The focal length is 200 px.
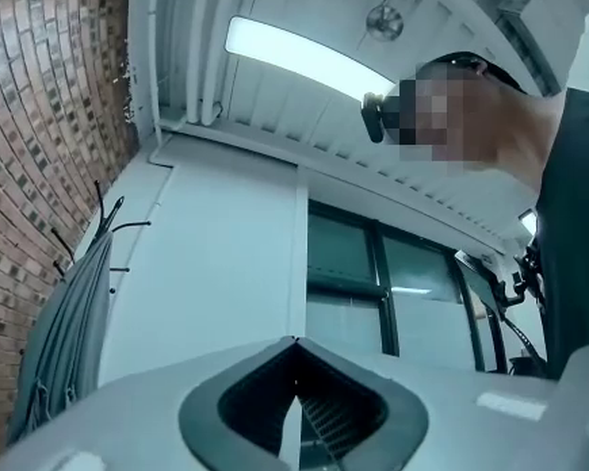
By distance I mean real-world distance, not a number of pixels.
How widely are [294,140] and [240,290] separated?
1.364 m

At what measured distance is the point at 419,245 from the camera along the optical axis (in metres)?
2.427

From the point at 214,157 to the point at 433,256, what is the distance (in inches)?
112.57

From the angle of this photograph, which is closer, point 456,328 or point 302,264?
point 302,264

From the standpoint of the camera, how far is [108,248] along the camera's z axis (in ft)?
1.630

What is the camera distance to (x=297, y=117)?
1552 mm

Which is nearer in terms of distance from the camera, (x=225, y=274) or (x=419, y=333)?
(x=225, y=274)

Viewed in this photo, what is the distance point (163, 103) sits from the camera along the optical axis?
1.393 m

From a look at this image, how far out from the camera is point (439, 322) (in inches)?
75.32

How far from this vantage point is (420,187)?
2058 millimetres

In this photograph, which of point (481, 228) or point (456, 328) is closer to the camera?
point (456, 328)

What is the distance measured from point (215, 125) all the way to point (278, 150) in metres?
0.552

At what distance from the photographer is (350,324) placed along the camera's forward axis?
152.3 cm

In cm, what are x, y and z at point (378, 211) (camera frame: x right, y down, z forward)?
(90.7, -26.0, 211.2)

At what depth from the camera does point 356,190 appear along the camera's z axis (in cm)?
188.7

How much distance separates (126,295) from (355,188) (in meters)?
1.917

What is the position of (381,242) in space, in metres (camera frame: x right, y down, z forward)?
(0.913, 0.076, 2.053)

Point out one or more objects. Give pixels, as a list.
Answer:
- grey garment (67,330)
